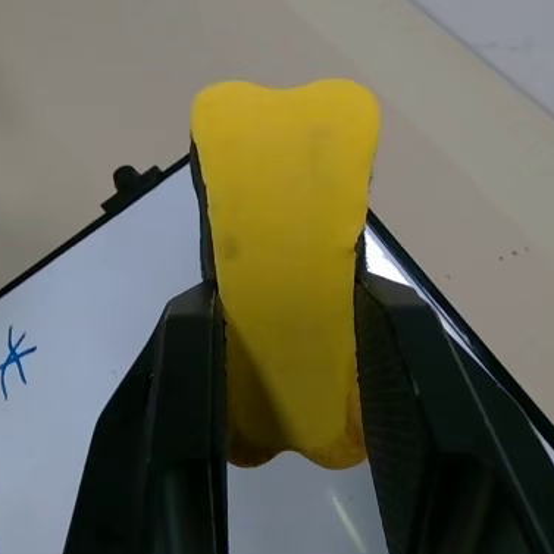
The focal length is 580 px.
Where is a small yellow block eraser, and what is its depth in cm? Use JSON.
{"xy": [284, 155], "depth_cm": 9.5}
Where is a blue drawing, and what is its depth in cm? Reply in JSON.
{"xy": [16, 356], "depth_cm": 24.2}
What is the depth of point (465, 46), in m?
0.67
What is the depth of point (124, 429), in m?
0.07
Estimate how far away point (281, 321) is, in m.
0.09
